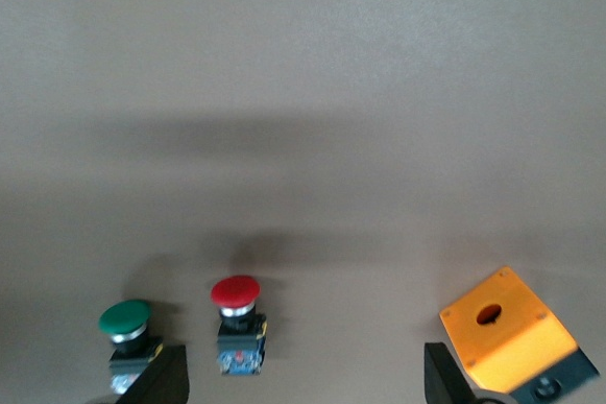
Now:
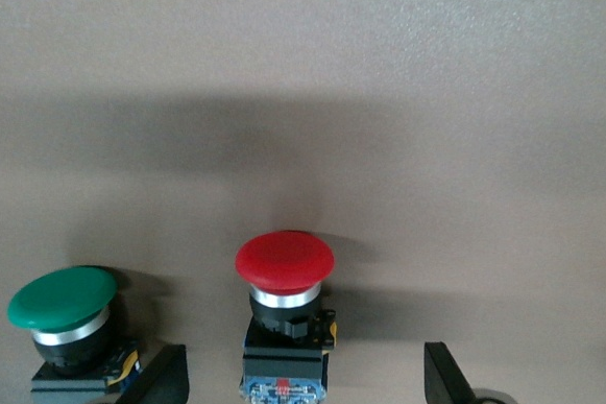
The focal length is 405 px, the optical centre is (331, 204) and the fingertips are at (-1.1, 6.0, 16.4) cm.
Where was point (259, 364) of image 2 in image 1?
[225, 345]
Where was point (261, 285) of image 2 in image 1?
[223, 305]
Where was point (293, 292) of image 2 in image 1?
[240, 307]
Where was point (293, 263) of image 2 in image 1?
[239, 292]
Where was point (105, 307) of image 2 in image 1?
[145, 322]
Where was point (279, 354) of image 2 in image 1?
[234, 339]
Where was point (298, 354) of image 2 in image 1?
[243, 338]
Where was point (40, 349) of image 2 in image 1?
[113, 344]
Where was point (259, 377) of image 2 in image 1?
[226, 351]
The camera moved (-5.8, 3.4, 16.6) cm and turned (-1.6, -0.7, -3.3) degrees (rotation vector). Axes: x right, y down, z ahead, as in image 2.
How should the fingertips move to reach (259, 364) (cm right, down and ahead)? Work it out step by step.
Match in image 1: (225, 345)
Lens distortion: small
Without the rotation = (225, 345) rotated by (1.6, 0.7, 3.3) degrees = (224, 326)
Parallax in y = 326 - 364 = -38 px
Pixels from centre = 326 - 204 = 122 px
Depth = (focal length * move down - pixels from centre * move ahead) / parallax = (405 * 3.4 - 122 * 16.6) / (-38) = (1377 - 2025.2) / (-38) = -648.2 / (-38) = 17.1 cm
Right of the camera = (x - centre x) * depth / focal length = (259 - 331) * 17.1 / 405 = -3.0 cm
Down from the camera = (y - centre y) * depth / focal length = (364 - 204) * 17.1 / 405 = 6.8 cm
Offset = (right, down, depth) - fingertips = (-3.0, 6.8, 17.1) - (-1.1, 6.0, 16.4) = (-1.9, 0.8, 0.7) cm
Would the fingertips close on that exact spot? maybe
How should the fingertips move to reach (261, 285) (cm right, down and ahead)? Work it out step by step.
Match in image 1: (223, 305)
Lens distortion: small
Without the rotation = (223, 305) rotated by (1.6, 0.7, 3.3) degrees = (224, 287)
Parallax in x = 224 - 261 = -37 px
Pixels from centre = 224 - 331 = -107 px
Depth = (focal length * move right - pixels from centre * move ahead) / parallax = (405 * (-5.8) - (-107) * 16.6) / (-37) = (-2349 - (-1776.2)) / (-37) = -572.8 / (-37) = 15.5 cm
Right of the camera = (x - centre x) * depth / focal length = (261 - 331) * 15.5 / 405 = -2.7 cm
Down from the camera = (y - centre y) * depth / focal length = (285 - 204) * 15.5 / 405 = 3.1 cm
Offset = (right, down, depth) - fingertips = (-2.7, 3.1, 15.5) - (-1.1, 6.0, 16.4) = (-1.6, -2.9, -0.9) cm
Would the fingertips close on that exact spot? no
